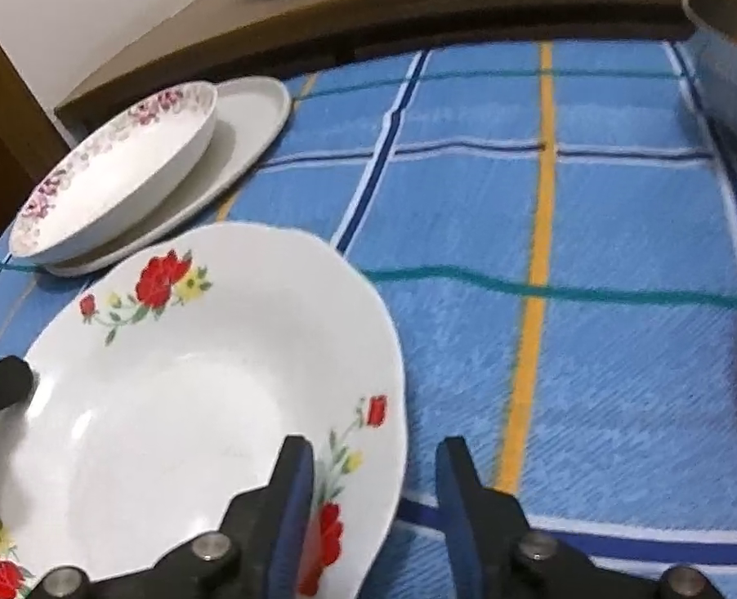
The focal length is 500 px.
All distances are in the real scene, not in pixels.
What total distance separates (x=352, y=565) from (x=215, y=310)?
0.114 metres

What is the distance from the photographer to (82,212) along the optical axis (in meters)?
0.316

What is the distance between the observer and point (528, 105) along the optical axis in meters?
0.228

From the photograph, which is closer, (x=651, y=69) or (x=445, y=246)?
(x=445, y=246)

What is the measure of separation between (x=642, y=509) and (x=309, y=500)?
0.083m

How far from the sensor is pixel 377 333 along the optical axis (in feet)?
0.435

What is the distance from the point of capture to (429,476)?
12.8 cm

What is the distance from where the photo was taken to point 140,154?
1.079 ft

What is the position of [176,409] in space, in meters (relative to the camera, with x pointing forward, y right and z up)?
(0.167, -0.069, -0.039)

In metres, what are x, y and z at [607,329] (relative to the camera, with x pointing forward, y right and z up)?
(0.141, 0.073, -0.009)

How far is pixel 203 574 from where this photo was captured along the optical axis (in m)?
0.067

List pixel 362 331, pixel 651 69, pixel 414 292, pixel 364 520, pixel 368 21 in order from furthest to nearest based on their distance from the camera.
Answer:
pixel 368 21 > pixel 651 69 > pixel 414 292 > pixel 362 331 > pixel 364 520

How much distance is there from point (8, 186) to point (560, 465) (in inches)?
25.58

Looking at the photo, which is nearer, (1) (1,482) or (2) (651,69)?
(1) (1,482)

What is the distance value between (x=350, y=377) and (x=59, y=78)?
584 mm

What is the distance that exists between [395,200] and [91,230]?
16.1 centimetres

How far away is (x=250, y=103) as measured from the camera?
0.340 m

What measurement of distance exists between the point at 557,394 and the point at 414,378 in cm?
4.3

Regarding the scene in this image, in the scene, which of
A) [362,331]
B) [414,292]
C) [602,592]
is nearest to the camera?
[602,592]

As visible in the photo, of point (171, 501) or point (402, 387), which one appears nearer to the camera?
point (402, 387)

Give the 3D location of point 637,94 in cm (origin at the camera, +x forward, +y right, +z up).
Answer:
(21.1, 13.5, 10.5)

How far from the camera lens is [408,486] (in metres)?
0.128

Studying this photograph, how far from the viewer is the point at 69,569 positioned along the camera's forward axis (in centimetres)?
6.4
